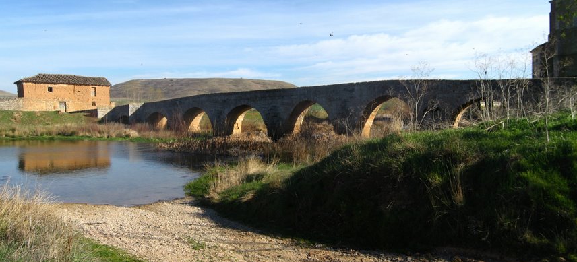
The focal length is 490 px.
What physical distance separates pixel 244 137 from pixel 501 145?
933 inches

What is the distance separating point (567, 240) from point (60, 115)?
49514 millimetres

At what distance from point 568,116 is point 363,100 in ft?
52.5

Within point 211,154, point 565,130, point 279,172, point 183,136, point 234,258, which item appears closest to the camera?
point 234,258

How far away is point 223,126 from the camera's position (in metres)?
37.7

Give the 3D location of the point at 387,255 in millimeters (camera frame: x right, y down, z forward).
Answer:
(1432, 1808, 7048)

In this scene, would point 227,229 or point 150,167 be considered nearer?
point 227,229

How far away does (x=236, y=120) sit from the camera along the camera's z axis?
38.9 metres

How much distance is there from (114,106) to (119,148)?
88.6 feet

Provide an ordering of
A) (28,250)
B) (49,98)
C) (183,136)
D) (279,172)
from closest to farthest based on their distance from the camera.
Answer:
(28,250) → (279,172) → (183,136) → (49,98)

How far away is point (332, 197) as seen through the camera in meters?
8.75

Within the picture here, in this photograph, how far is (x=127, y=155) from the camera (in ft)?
82.9

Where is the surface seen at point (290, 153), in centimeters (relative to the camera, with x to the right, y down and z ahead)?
(7, 96, 2107)

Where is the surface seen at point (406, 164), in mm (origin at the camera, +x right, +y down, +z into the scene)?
(1983, 557, 8206)

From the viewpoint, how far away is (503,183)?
698 centimetres

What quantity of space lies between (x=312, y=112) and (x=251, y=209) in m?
33.5

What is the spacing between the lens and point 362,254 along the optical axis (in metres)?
7.21

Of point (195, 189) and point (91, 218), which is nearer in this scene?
point (91, 218)

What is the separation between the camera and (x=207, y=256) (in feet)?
21.7

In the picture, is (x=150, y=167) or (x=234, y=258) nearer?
(x=234, y=258)

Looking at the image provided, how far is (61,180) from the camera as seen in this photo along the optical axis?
16455 millimetres

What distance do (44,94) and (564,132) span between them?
196 ft

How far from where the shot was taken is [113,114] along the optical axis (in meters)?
53.0
